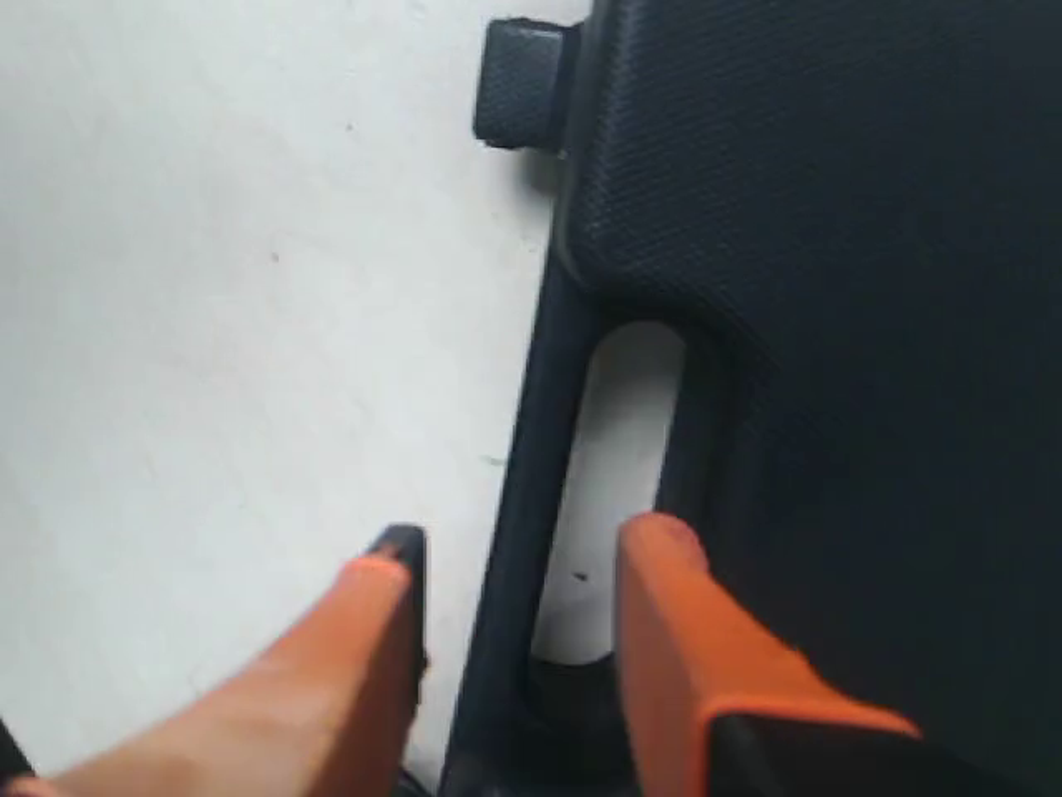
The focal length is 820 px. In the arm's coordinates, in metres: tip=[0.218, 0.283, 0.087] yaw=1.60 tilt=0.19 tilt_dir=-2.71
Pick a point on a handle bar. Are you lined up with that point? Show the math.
Handle bar: pixel (526, 432)
Where the gripper would land: (538, 481)
Error right in the image: about -0.003 m
Error up in the image: about 0.010 m
Image right, in the arm's axes = (cos(yaw), sin(yaw)) = (cos(1.60), sin(1.60)) = (-0.029, 1.000)
Image up, in the arm's axes = (-sin(yaw), cos(yaw)) = (-1.000, -0.029)
Move = error right * image right + error up * image up = -0.003 * (-0.029, 1.000) + 0.010 * (-1.000, -0.029) = (-0.010, -0.003) m
Target = tip + move = (0.218, 0.283) + (-0.010, -0.003) = (0.208, 0.280) m
Length of the move = sqrt((-0.010)^2 + (-0.003)^2) = 0.010 m
Lined up (within 0.02 m)? 0.010 < 0.02, so yes
